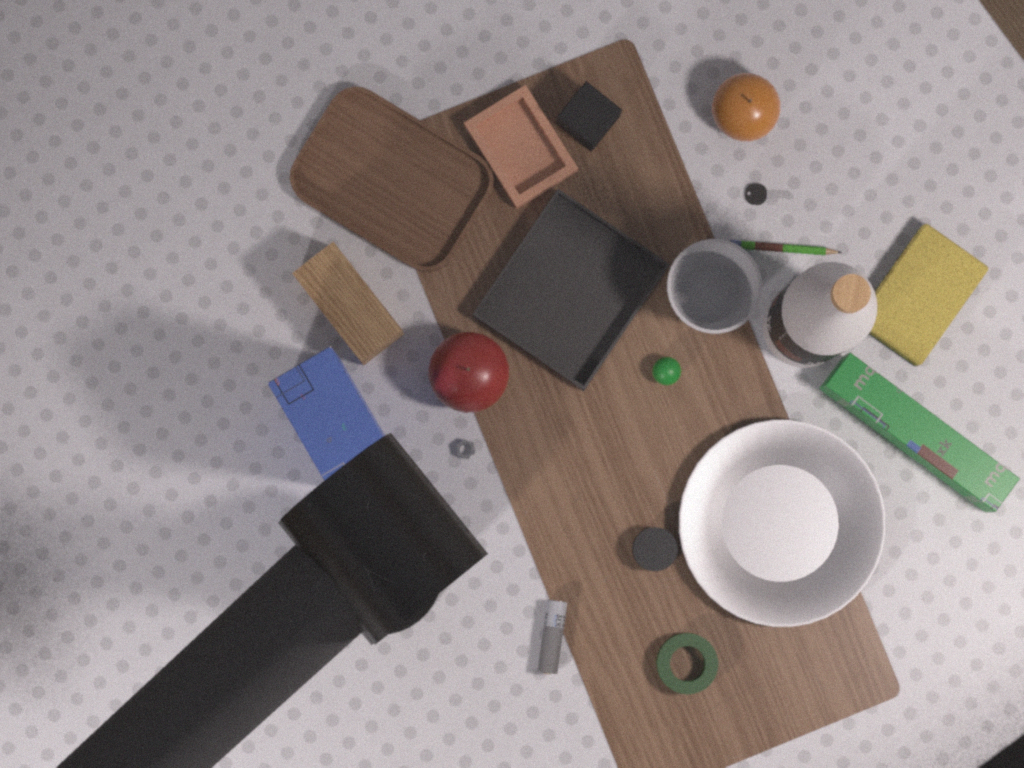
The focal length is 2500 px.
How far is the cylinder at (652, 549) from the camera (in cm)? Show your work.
Real size ≈ 4.0 cm
Opposite edges: (632, 549), (676, 549)
Size in pixels = 676 - 632 = 44 px
Depth = focal length * real size / size in pixels = 2500 * 4.0 / 44 = 227.3 cm
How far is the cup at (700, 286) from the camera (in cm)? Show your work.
Real size ≈ 8.4 cm
Opposite edges: (667, 286), (761, 286)
Size in pixels = 761 - 667 = 94 px
Depth = focal length * real size / size in pixels = 2500 * 8.4 / 94 = 223.4 cm
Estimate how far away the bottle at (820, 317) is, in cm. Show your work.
Real size ≈ 7.2 cm
Opposite edges: (795, 279), (843, 351)
Size in pixels = sqrt((843 - 795)^2 + (351 - 279)^2) = 87 px
Depth = focal length * real size / size in pixels = 2500 * 7.2 / 87 = 206.9 cm
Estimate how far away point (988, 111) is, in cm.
229.5
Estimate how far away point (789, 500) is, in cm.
226.5
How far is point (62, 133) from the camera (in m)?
2.285
